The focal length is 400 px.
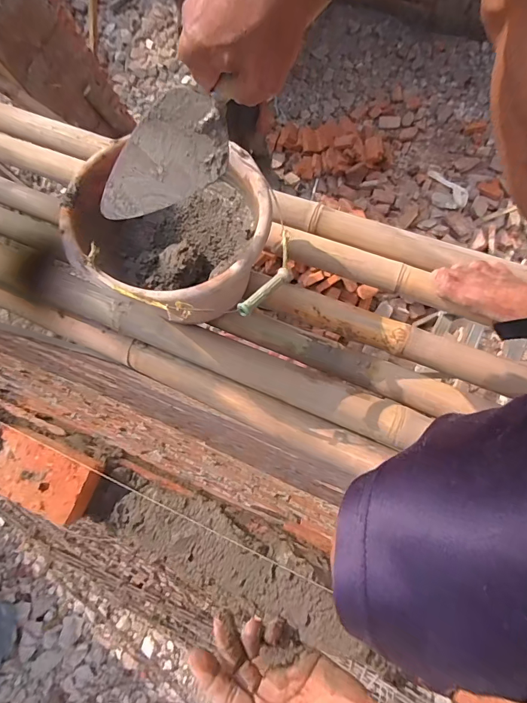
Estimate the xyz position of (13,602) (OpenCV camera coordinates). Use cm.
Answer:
(-133.9, 134.2, 230.1)

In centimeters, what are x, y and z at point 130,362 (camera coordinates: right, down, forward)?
(-22.7, 1.6, 70.2)

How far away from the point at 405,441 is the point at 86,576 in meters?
2.356

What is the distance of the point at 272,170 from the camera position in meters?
2.625

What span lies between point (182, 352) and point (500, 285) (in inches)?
19.15

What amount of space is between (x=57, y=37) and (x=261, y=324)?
160.0 cm

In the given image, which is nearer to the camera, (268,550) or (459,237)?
(268,550)

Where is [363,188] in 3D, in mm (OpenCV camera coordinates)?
(669, -1082, 2566)

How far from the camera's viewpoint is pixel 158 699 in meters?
2.159

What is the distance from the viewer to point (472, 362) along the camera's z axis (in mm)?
605

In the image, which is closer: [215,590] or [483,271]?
[215,590]

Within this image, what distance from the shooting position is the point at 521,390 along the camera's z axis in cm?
58.5

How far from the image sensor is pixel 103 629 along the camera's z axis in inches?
90.08

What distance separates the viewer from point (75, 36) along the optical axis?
1.531 meters

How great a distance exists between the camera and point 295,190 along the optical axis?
2.683m

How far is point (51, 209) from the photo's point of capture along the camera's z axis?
0.749m

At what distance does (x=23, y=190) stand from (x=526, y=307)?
0.882 meters

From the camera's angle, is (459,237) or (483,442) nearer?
(483,442)

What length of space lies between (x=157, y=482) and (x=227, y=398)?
0.524 feet

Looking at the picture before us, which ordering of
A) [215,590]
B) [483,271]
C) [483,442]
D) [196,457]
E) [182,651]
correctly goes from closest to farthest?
[483,442]
[215,590]
[483,271]
[196,457]
[182,651]

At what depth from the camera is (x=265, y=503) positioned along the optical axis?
77.7cm

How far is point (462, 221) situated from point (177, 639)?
9.240ft

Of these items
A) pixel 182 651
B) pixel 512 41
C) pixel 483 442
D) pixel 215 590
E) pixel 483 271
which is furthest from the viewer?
pixel 182 651
